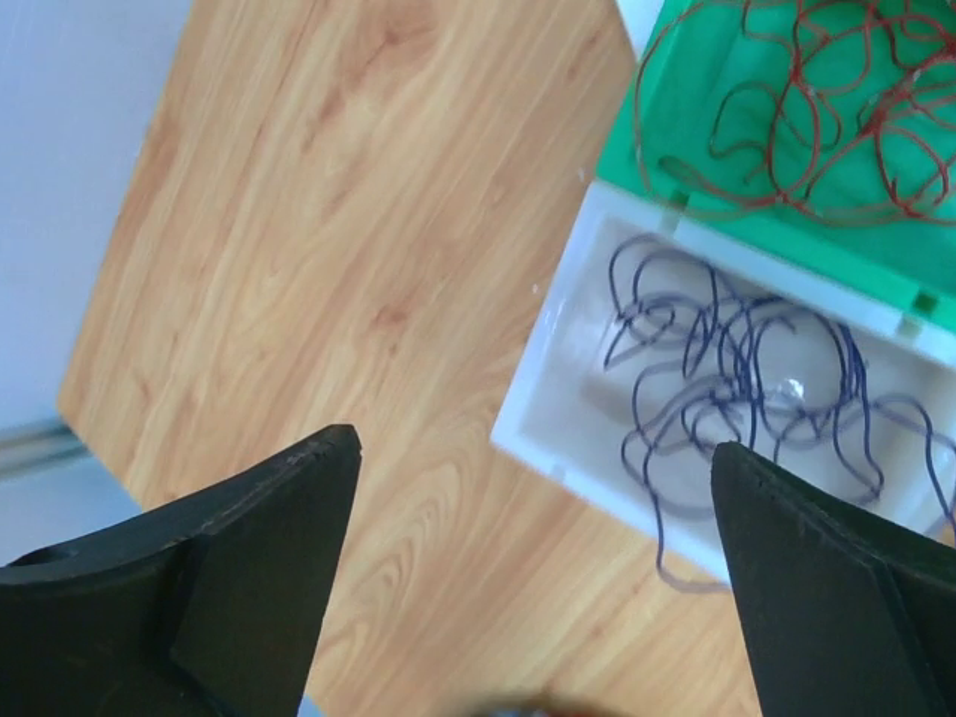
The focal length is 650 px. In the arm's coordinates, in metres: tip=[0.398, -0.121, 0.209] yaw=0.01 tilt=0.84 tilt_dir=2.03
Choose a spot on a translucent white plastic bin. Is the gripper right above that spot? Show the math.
Translucent white plastic bin: pixel (562, 426)
Going straight down, the gripper lands at: (698, 360)
Offset right in the image ≈ -0.047 m
Offset up in the image ≈ -0.027 m
Image right, in the arm's axes = (cos(yaw), sin(yaw)) = (cos(0.01), sin(0.01)) = (1.000, 0.010)
Image up, in the arm's axes = (-sin(yaw), cos(yaw)) = (-0.010, 1.000)
Move = offset right × image right + offset up × image up = -0.047 × (1.000, 0.010) + (-0.027) × (-0.010, 1.000) = (-0.047, -0.027) m
New position = tip + move = (0.398, -0.121) + (-0.047, -0.027) = (0.351, -0.148) m
Length of the move = √((-0.047)² + (-0.027)²) = 0.054 m
Lined up (within 0.02 m)? 0.054 ≥ 0.02, so no
